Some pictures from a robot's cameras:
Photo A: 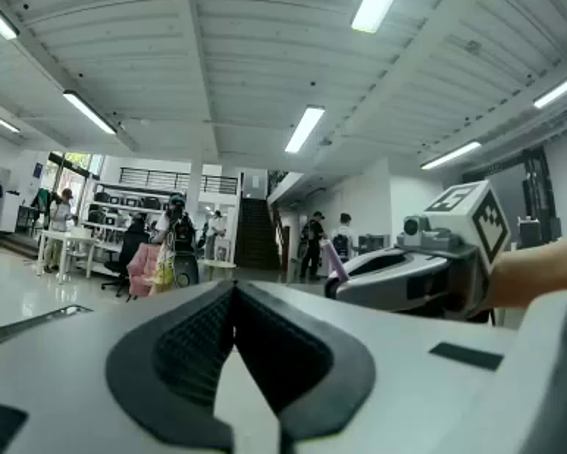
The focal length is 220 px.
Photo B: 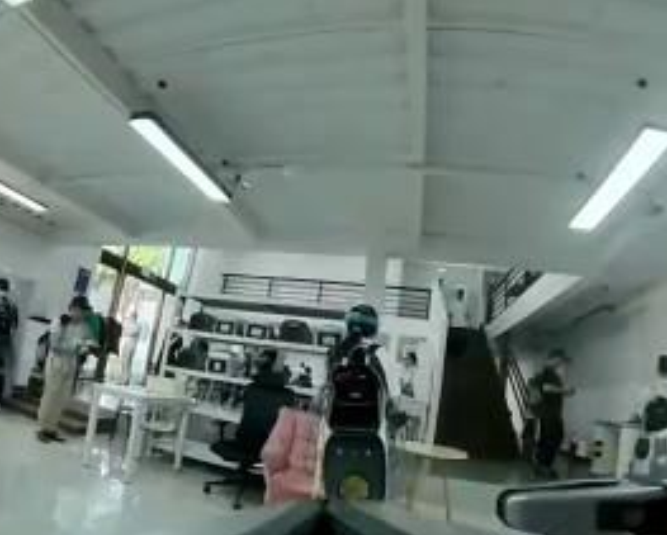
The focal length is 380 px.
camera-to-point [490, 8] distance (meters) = 1.65
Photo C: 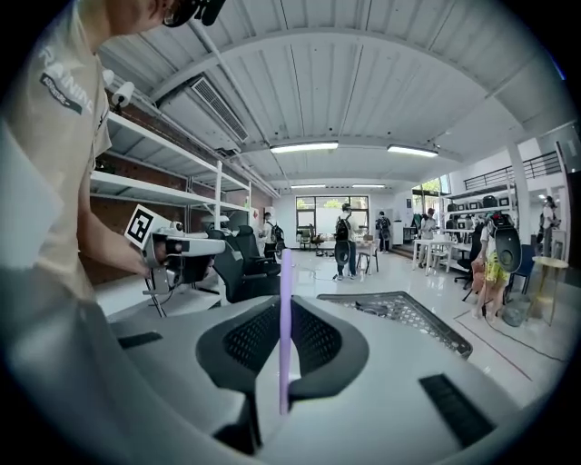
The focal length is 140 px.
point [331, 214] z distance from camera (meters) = 4.92
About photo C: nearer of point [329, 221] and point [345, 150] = point [345, 150]
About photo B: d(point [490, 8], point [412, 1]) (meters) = 0.46
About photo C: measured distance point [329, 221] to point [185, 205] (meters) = 4.43
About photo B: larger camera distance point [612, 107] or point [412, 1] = point [612, 107]
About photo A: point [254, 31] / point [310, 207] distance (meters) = 4.23
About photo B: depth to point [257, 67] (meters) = 2.25
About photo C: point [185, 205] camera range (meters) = 1.72
